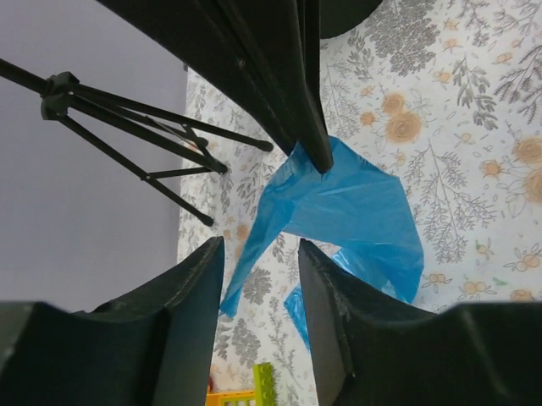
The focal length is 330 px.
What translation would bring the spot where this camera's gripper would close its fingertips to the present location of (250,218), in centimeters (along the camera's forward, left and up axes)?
(42.4, 2.3, -0.4)

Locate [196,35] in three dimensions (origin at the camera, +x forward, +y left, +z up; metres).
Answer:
(0.084, 0.017, 0.044)

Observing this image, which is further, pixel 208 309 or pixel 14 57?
pixel 14 57

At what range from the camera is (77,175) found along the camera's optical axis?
0.581 meters

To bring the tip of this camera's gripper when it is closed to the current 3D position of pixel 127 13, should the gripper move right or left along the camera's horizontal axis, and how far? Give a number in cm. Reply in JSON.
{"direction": "left", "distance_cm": 3.1}

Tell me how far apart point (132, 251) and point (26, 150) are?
0.791ft

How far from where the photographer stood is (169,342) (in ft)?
0.211

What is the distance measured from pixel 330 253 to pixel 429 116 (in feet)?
0.721

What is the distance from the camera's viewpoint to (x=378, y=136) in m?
0.459

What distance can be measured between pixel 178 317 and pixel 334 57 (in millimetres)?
557

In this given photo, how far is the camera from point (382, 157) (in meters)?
0.448

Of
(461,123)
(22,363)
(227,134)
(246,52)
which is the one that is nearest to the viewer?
(22,363)

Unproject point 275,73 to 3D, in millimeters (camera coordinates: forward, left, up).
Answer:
(95, -3, 38)

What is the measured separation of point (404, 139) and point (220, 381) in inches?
18.07

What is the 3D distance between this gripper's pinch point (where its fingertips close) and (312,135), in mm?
57

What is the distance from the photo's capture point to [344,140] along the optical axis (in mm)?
493

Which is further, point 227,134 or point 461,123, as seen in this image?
point 227,134

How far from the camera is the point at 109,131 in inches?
25.61

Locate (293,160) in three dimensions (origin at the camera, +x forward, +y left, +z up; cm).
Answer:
(12.3, -1.1, 1.7)

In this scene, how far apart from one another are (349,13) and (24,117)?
0.546 m

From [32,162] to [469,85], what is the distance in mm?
642

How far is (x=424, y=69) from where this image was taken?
0.439 m

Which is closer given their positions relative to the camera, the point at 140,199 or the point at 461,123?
the point at 461,123

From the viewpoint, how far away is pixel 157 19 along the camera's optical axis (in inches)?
3.14

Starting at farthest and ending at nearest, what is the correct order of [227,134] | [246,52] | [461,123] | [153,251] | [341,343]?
[153,251]
[227,134]
[461,123]
[246,52]
[341,343]

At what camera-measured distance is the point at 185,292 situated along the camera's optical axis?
0.084m

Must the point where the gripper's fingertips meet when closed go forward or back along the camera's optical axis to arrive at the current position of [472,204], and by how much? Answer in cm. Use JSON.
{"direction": "forward", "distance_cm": 21.8}
